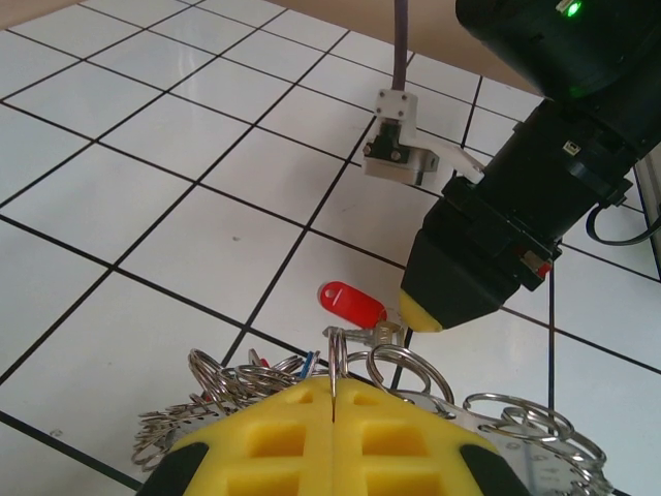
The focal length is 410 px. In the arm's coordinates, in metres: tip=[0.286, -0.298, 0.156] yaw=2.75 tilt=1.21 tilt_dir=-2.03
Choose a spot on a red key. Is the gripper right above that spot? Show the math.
Red key: at (343, 300)
Spot straight below the gripper: below the picture
Error right in the picture ≈ 0.031 m
Error up in the picture ≈ 0.126 m
Picture right, in the arm's axes = (cos(yaw), sin(yaw)) = (cos(2.75), sin(2.75)) = (-0.924, 0.382)
Picture up, in the arm's axes = (-sin(yaw), cos(yaw)) = (-0.382, -0.924)
Move = error right × picture right + error up × picture up = 0.031 × (-0.924, 0.382) + 0.126 × (-0.382, -0.924) = (-0.077, -0.105) m
New position = tip + move = (0.286, -0.298) + (-0.077, -0.105) = (0.209, -0.403) m
Length of the move = √((-0.077)² + (-0.105)²) = 0.130 m
Lined up (within 0.02 m)? 0.130 ≥ 0.02, so no
